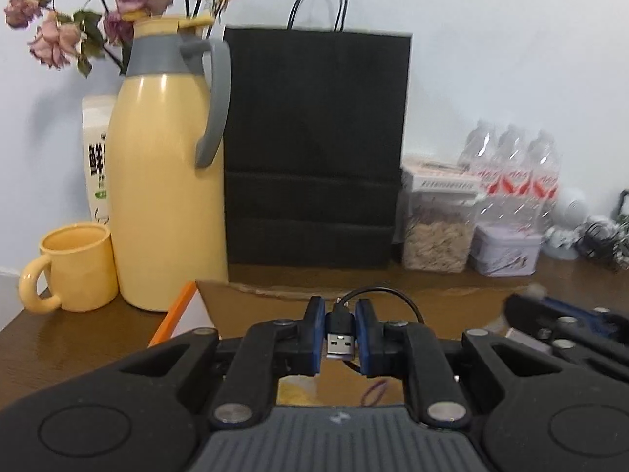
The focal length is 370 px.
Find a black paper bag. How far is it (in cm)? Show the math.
Pixel: (317, 144)
Endpoints: (308, 267), (317, 29)
Apparent span = sqrt((317 - 308)^2 + (267 - 29)^2) = 238 px
Actual span: about 32.3 cm
Distance from the camera = focal length * actual span / apparent span = 370 * 32.3 / 238 = 50.2 cm
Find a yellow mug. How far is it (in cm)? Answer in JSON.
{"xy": [75, 269], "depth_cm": 31.4}
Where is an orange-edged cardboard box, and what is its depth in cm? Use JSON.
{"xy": [175, 315], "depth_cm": 24.3}
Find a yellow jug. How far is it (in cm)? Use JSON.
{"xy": [168, 203], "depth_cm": 33.2}
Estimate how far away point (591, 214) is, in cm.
64.9
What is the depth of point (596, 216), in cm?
62.8
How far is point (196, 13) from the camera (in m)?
0.378
